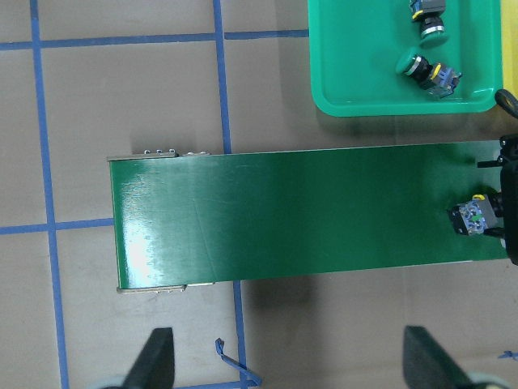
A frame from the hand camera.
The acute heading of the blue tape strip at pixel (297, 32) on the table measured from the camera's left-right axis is 4°.
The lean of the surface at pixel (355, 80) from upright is 89°.
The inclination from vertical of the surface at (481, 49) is 21°.
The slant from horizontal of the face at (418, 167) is 1°.
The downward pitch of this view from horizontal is 86°.
